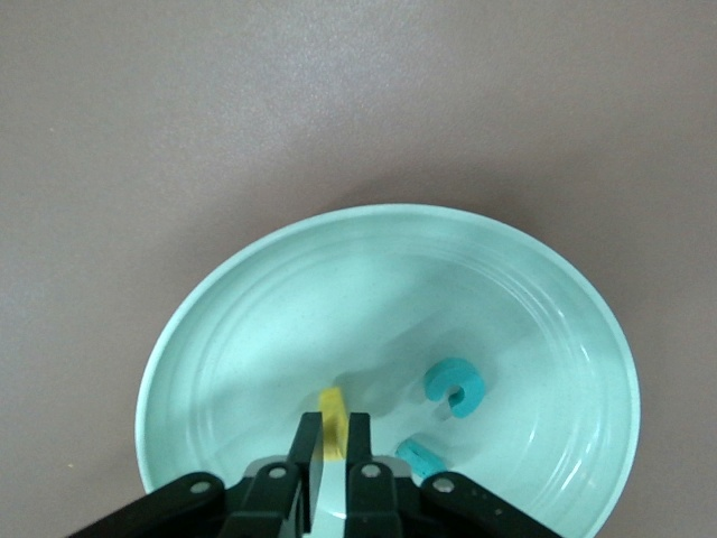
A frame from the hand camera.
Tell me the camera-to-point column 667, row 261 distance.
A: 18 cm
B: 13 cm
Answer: A
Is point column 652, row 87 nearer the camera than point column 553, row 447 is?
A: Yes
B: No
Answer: A
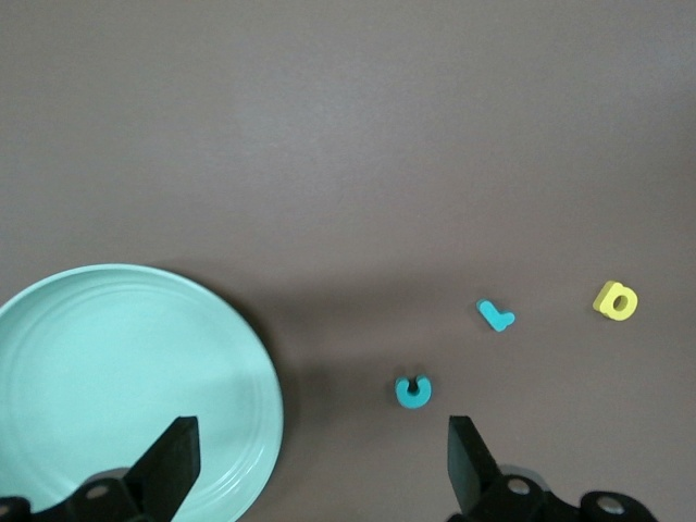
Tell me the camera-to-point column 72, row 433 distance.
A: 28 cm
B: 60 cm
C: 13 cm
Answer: A
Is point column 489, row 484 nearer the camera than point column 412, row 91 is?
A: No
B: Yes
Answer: B
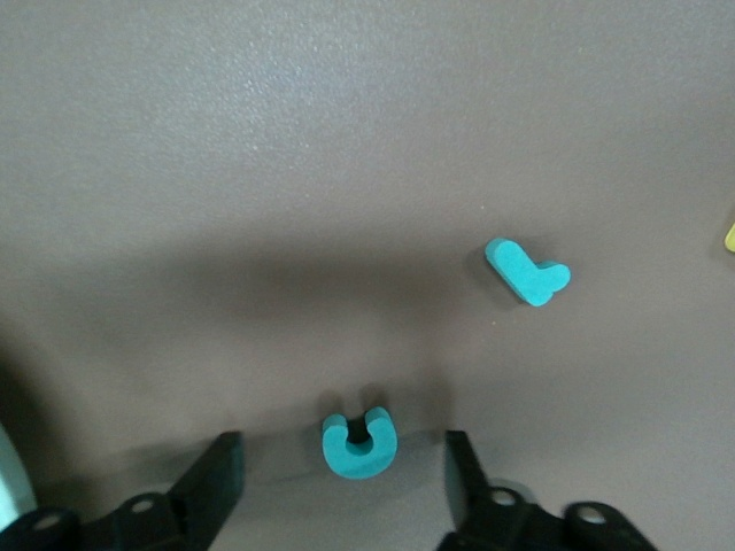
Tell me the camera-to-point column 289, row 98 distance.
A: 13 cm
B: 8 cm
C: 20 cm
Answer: A
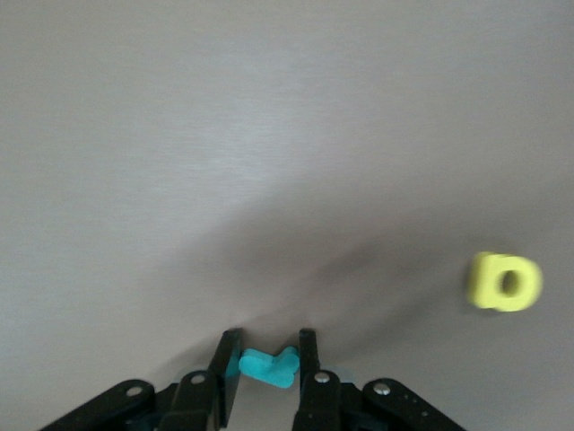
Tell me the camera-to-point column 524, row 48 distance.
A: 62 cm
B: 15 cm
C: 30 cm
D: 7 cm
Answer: B
